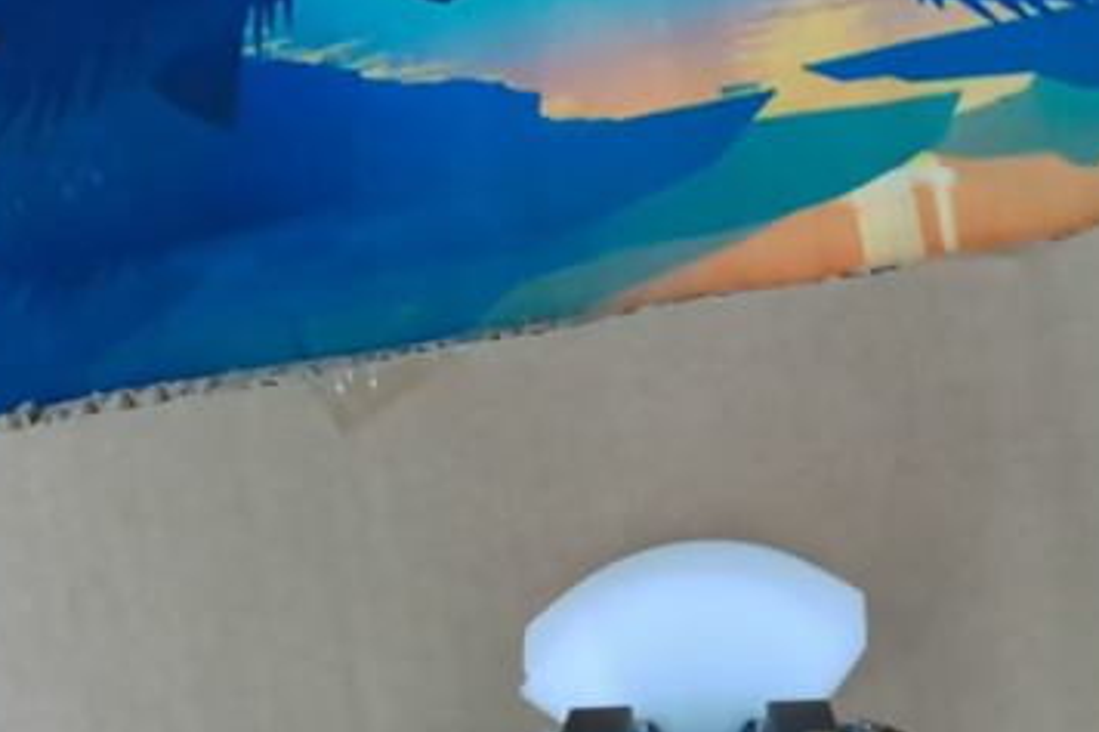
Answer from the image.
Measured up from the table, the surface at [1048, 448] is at 0.0 centimetres.
